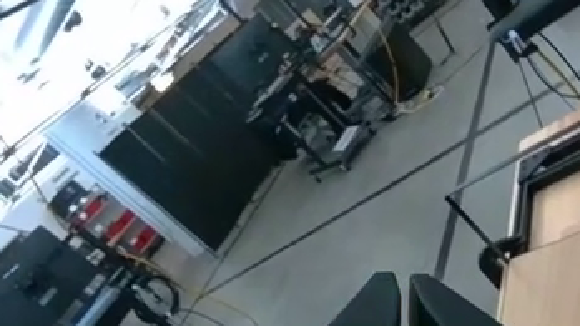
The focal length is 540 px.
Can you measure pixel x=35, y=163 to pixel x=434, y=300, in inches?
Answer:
About 240.6 in.
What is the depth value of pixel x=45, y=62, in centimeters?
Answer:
Around 566.2 cm.
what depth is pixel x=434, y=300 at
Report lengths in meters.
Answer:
0.087 m, roughly.
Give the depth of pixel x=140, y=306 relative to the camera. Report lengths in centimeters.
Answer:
I'd say 330.0 cm.
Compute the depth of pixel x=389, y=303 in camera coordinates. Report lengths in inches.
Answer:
3.4 in, roughly.
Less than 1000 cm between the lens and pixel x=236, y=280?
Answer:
yes
